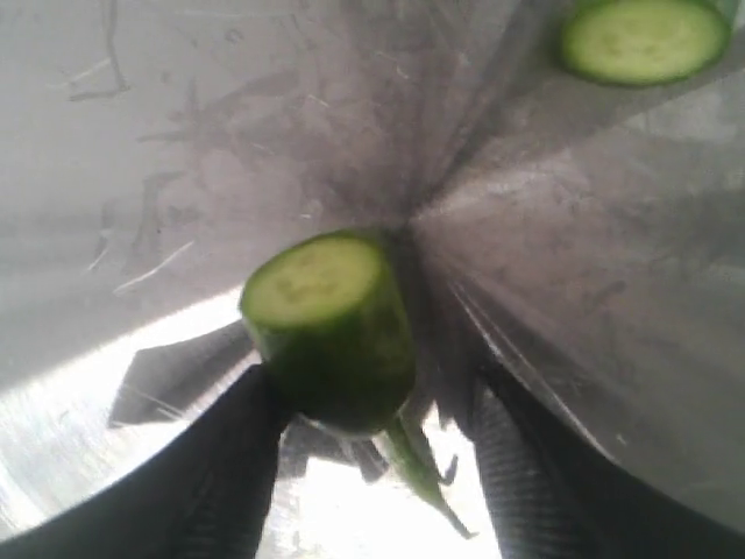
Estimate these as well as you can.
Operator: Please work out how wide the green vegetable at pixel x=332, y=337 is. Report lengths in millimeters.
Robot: Around 26 mm
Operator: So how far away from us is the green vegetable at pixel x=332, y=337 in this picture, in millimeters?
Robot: Around 95 mm
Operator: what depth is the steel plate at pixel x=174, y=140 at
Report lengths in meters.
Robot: Around 0.12 m
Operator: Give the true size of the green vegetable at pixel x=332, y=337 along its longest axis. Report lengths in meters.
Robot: Around 0.04 m
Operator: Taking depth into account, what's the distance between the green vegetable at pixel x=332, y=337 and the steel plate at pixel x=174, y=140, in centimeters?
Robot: Around 6 cm
